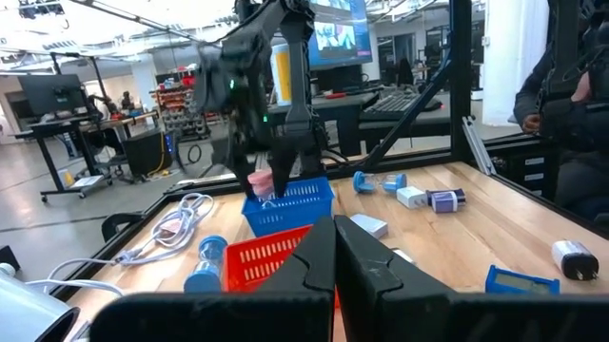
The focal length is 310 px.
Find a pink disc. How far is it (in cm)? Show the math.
Location: (262, 180)
Edges: (260, 170), (260, 196)
Size in the image = 196 - 170 = 26 px
Real size ≈ 4.6 cm
Distance from the camera = focal length * real size / size in the image = 310 * 4.6 / 26 = 54.8 cm
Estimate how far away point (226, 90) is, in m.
0.437
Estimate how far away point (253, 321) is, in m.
0.036
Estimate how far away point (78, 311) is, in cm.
28.8
